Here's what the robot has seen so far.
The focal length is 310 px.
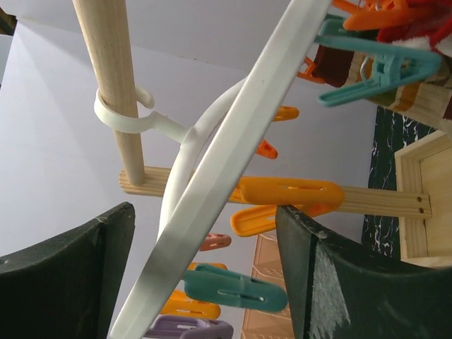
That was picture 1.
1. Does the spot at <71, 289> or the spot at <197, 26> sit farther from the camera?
the spot at <197, 26>
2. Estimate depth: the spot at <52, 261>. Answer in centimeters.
7.6 cm
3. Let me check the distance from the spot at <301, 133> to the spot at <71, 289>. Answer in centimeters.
77.6 cm
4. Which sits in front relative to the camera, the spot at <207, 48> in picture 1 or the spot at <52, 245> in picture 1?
the spot at <52, 245> in picture 1
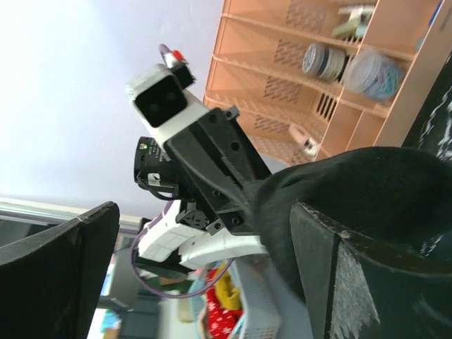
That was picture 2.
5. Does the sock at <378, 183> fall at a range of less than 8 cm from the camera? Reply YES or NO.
NO
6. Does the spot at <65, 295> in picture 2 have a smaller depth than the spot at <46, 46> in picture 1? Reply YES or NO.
YES
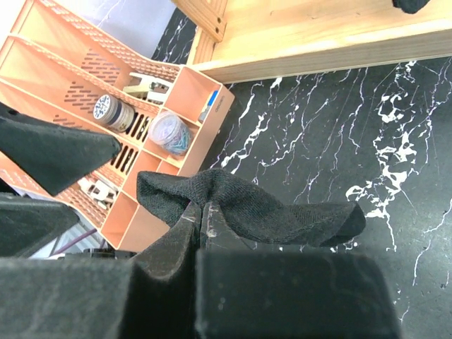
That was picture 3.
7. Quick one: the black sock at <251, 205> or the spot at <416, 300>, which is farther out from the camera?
the spot at <416, 300>
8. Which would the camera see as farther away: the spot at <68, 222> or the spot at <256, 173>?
the spot at <256, 173>
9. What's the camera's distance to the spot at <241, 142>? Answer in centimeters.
52.5 cm
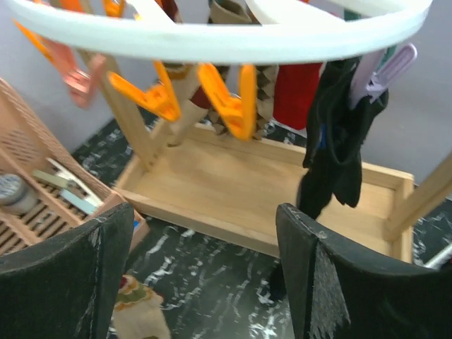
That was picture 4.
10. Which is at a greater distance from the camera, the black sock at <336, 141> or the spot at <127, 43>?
the black sock at <336, 141>
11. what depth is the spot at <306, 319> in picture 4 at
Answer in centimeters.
10.2 cm
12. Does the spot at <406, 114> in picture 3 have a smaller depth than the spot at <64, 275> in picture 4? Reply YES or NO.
NO
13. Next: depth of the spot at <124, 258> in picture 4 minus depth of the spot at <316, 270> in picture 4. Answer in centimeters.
4.2 cm
